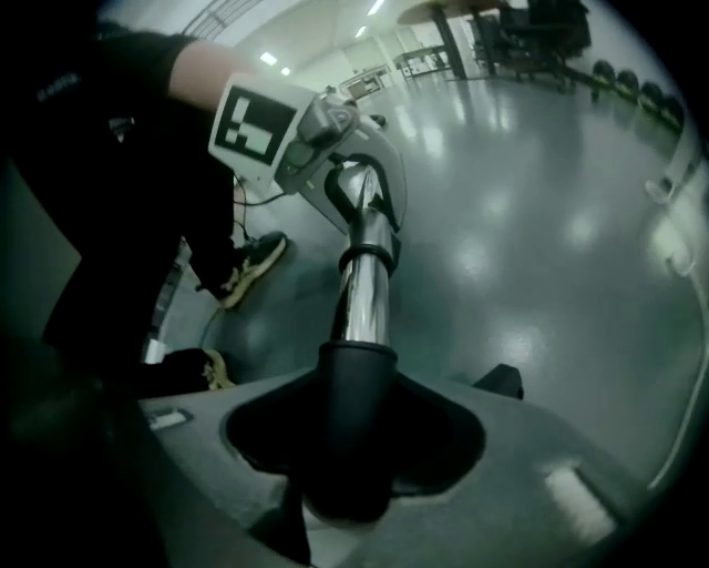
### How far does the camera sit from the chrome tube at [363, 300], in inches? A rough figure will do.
4 in

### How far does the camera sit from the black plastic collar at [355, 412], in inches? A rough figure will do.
3 in

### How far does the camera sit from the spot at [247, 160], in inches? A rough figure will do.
4 in

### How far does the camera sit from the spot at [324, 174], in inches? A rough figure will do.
6 in

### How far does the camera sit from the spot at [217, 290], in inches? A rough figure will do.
17 in

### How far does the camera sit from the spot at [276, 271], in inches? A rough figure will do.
18 in

